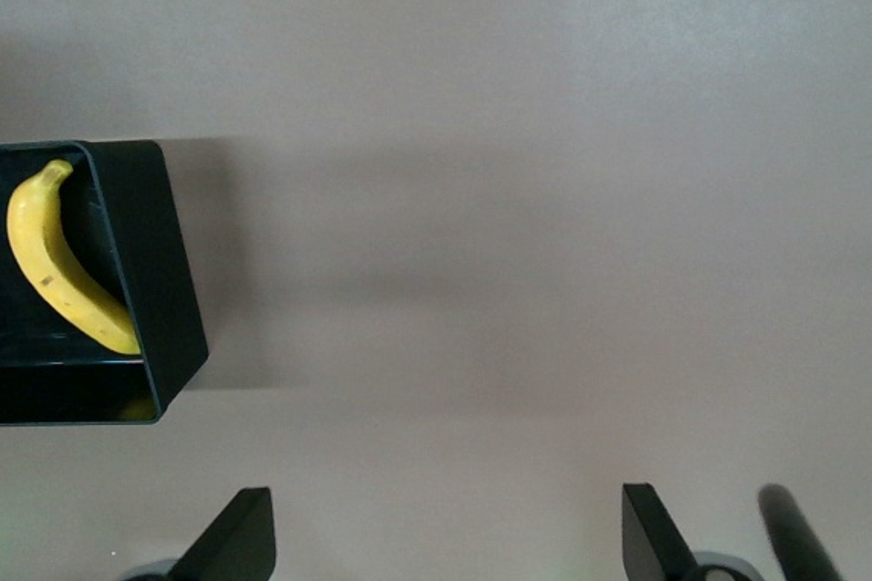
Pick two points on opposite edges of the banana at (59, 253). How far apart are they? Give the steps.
Physical size: about 15.4 cm
Endpoints: (29, 177), (93, 339)
Size in the image = sqrt((93 - 29)^2 + (339 - 177)^2) = 174 px
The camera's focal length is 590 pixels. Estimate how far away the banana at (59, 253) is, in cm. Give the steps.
Distance from the camera = focal length * physical size / size in the image = 590 * 15.4 / 174 = 52.2 cm
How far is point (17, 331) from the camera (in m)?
0.608
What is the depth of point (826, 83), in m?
0.473
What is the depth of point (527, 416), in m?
0.595
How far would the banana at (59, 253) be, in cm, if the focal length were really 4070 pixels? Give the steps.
Distance from the camera = focal length * physical size / size in the image = 4070 * 15.4 / 174 = 360.2 cm
